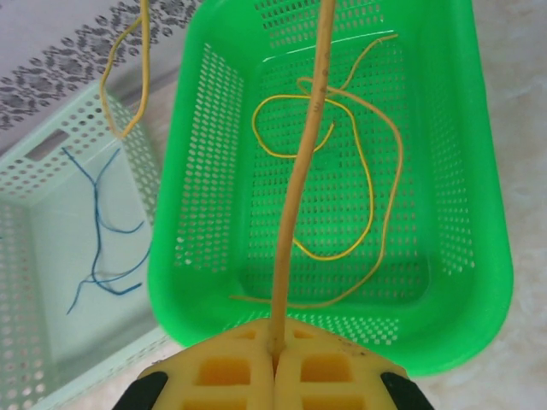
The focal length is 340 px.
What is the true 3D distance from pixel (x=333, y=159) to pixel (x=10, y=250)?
Roughly 451 mm
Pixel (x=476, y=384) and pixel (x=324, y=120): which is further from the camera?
Pixel (x=324, y=120)
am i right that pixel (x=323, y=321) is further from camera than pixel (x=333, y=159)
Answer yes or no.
No
